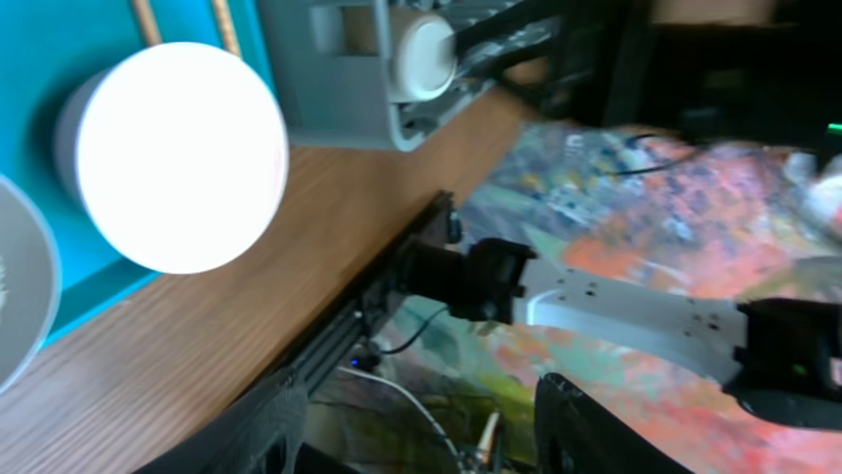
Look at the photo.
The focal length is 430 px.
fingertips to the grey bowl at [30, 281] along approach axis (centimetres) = 8.0
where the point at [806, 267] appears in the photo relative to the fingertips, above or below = above
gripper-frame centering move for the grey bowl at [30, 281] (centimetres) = 16.4 to the left, 2.2 down
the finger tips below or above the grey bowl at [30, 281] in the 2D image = below
